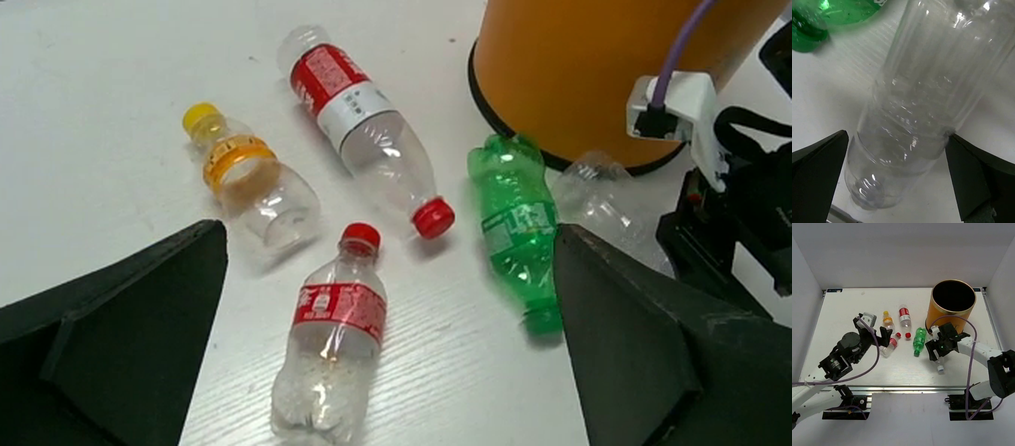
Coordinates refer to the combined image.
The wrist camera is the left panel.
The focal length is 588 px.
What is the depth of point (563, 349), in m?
0.444
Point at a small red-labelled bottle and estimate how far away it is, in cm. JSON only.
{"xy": [330, 335], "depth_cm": 38.2}
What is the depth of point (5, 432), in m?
0.069
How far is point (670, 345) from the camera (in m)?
0.082
